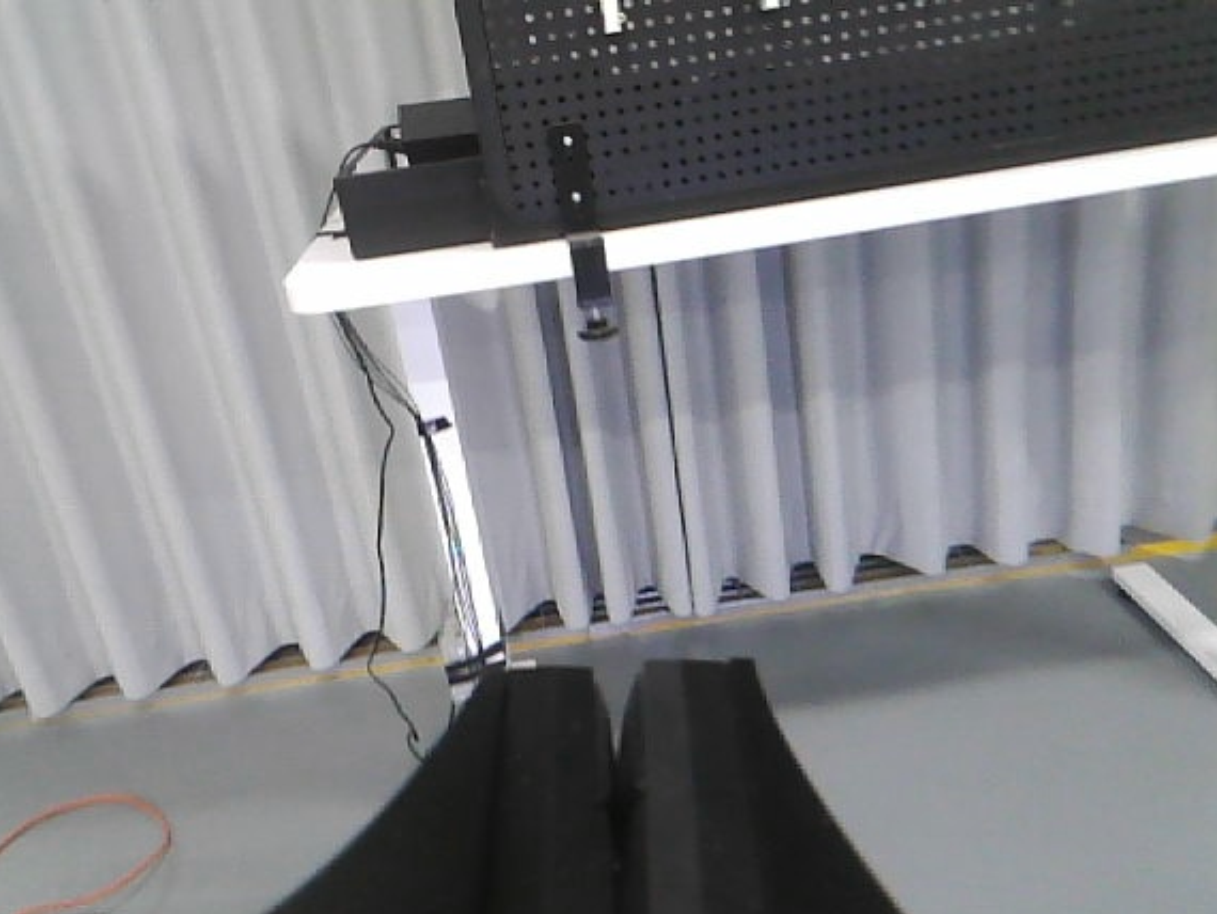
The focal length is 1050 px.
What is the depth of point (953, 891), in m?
1.27
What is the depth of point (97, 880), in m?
1.47
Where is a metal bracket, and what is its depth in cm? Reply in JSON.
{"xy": [566, 139], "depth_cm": 88.1}
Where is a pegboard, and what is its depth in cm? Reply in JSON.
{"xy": [718, 105], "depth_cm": 88.3}
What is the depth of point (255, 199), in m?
1.58
